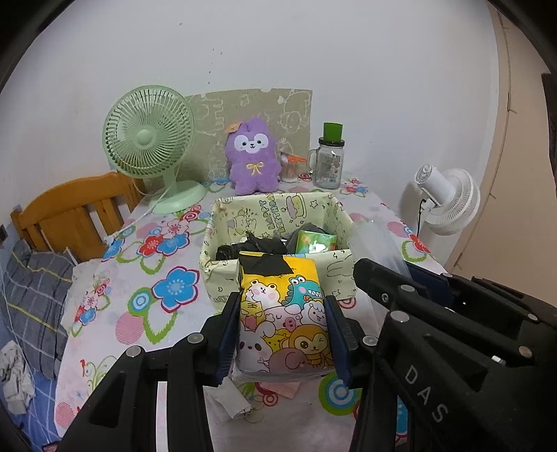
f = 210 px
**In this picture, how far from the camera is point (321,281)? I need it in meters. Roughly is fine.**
It's roughly 0.25 m from the lens.

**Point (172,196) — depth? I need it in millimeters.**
About 516 mm.

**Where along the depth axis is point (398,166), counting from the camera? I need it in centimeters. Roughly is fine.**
About 71 cm from the camera.

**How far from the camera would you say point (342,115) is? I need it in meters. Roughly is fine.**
0.58 m, roughly.

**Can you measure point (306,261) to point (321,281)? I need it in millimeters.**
It comes to 129 mm.

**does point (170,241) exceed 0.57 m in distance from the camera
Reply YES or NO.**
NO

